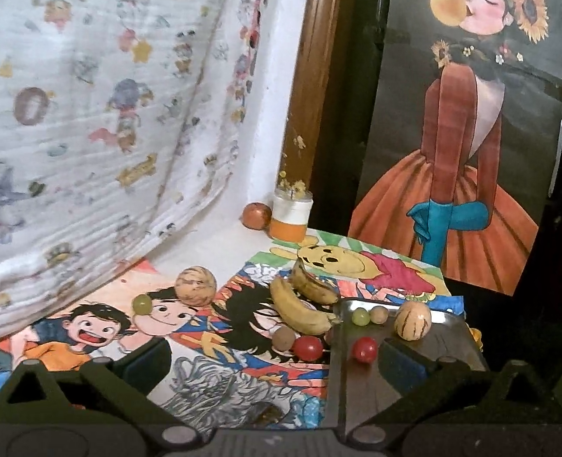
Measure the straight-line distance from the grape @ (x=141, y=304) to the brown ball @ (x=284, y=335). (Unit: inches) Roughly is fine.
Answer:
7 inches
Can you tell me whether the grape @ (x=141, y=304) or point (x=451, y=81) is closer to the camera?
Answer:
the grape @ (x=141, y=304)
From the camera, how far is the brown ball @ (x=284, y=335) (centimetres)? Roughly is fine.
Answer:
34 centimetres
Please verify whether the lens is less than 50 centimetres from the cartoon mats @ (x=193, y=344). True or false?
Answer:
true
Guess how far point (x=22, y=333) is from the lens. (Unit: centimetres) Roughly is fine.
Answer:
25 centimetres
